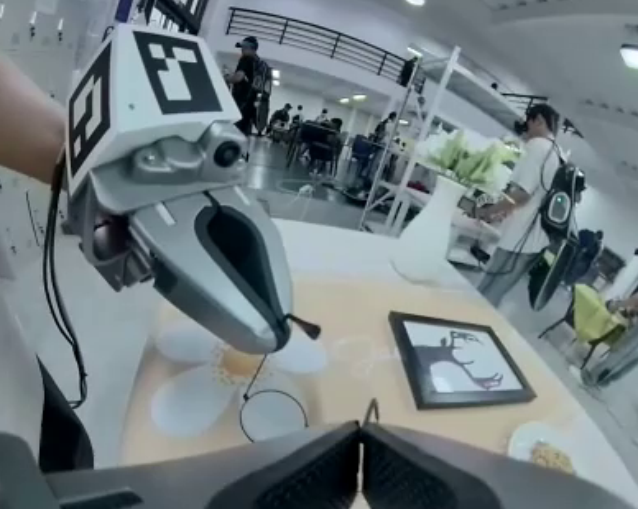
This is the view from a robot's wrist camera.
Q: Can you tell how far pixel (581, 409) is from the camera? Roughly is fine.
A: 212mm
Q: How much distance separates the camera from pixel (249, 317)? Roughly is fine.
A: 130mm
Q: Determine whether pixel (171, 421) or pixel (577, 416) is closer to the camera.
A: Pixel (171, 421)
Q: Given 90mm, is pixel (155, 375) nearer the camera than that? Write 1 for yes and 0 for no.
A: 0
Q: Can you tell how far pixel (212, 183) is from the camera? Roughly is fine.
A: 159mm
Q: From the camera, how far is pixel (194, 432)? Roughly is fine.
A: 164mm
